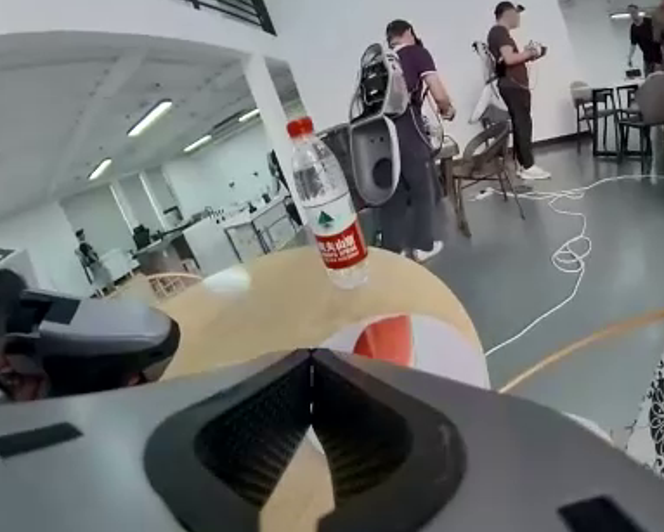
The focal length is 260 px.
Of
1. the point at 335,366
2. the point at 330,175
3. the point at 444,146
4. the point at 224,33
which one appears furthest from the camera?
the point at 224,33

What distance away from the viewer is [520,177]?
2.14m

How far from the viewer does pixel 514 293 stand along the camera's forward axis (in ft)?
3.68

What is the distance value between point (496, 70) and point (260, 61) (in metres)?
2.68

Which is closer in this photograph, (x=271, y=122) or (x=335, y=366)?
(x=335, y=366)

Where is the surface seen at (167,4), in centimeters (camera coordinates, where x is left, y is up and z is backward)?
(150.2, 235.9, -139.9)

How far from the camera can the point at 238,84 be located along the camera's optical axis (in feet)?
11.51

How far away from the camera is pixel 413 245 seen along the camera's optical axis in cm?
162.5

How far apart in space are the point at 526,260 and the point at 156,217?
21.630 feet

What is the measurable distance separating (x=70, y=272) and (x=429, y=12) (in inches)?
305.08

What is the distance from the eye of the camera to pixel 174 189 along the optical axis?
17.170ft

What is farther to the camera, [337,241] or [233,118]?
[233,118]

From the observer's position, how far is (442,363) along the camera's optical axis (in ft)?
0.70

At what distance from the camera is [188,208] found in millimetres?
5363

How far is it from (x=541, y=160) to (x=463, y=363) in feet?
10.46

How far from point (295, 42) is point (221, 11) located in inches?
43.62

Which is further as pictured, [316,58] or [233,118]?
[233,118]

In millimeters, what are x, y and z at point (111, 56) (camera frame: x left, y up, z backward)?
(2118, 1947, -1509)

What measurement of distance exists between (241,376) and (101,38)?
2.58 metres

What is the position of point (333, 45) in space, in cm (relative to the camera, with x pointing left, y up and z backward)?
(-6.9, 282.3, -267.4)

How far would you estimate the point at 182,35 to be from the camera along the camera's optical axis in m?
1.63

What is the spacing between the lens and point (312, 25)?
2.61 meters

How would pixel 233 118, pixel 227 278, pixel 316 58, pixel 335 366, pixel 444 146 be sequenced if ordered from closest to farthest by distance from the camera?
1. pixel 335 366
2. pixel 227 278
3. pixel 444 146
4. pixel 316 58
5. pixel 233 118
